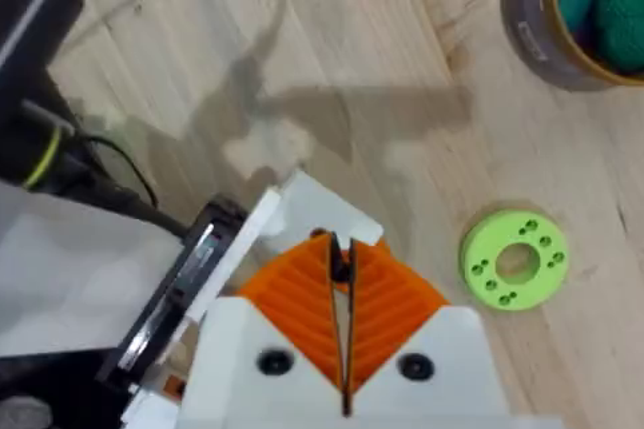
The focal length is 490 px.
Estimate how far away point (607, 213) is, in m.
0.419
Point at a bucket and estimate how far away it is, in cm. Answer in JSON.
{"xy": [549, 51], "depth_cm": 32.8}
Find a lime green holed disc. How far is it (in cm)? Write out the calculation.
Pixel: (508, 288)
Edges: (468, 283), (563, 235)
Apparent span = √((563 − 468)² + (283 − 235)²) = 106 px
Physical span ≈ 8.6 cm
Depth = focal length × physical span / apparent span = 490 × 8.6 / 106 = 39.8 cm
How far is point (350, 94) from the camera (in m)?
0.391
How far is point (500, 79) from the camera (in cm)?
39.0
